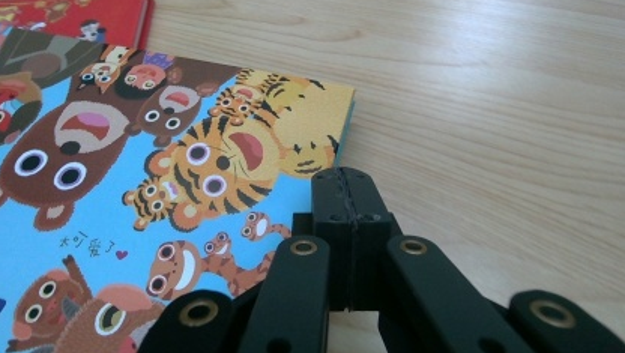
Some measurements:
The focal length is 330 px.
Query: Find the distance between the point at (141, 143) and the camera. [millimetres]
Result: 115
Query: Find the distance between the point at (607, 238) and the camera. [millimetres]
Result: 119
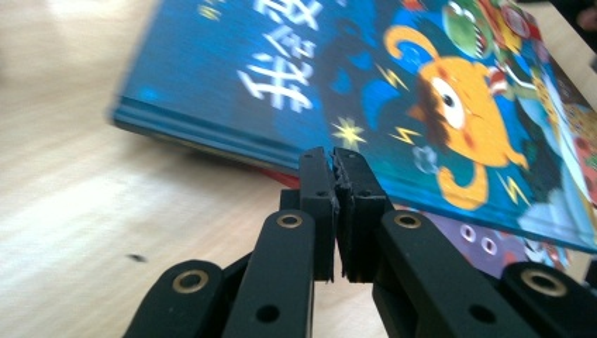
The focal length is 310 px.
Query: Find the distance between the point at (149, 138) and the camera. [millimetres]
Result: 144
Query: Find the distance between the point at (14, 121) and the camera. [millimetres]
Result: 126
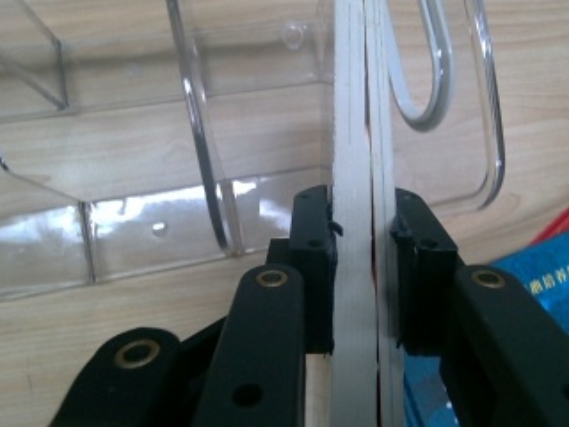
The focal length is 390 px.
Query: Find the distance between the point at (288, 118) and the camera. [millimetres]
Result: 247
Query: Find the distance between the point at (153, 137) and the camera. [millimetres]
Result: 240
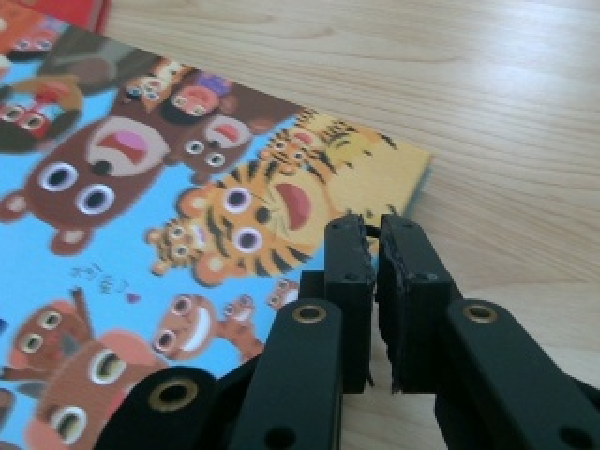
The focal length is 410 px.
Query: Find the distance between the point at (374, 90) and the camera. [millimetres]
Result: 179
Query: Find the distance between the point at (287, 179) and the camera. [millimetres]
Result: 134
